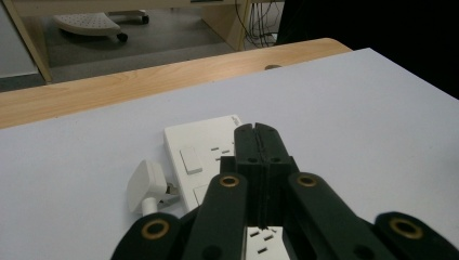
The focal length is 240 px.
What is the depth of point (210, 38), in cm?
179.7
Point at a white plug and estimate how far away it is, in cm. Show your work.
Pixel: (147, 185)
Edge pixels: (140, 213), (154, 162)
Span in pixels = sqrt((154 - 140)^2 + (213 - 162)^2) = 53 px
Physical span: about 4.1 cm
Distance from the camera = focal length * physical span / span in pixels = 240 * 4.1 / 53 = 18.6 cm
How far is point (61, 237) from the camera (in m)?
0.183
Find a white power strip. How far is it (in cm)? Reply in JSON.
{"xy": [198, 141], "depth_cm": 23.7}
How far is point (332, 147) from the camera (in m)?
0.291
